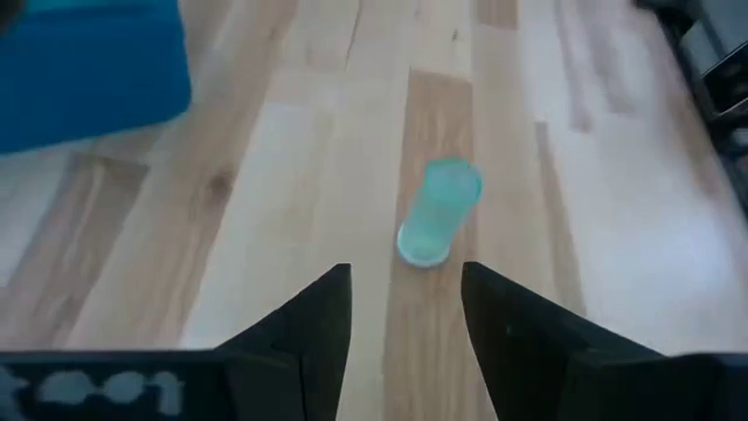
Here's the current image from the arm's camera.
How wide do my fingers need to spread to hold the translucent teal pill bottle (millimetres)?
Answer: around 22 millimetres
